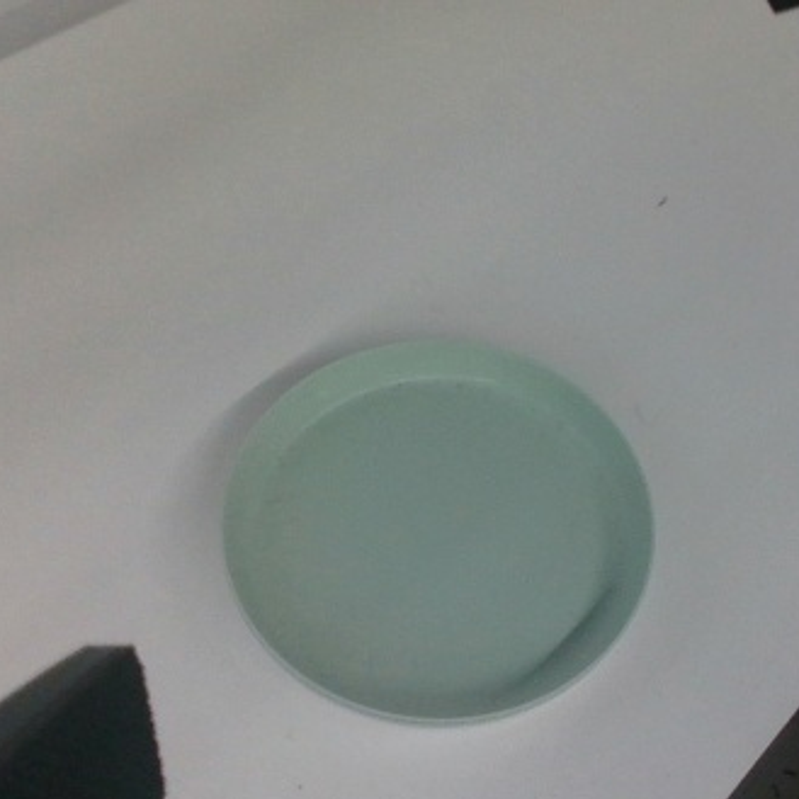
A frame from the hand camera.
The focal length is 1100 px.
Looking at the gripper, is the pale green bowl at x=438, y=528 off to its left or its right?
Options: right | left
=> left
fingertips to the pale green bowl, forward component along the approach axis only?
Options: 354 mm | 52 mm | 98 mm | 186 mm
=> 354 mm
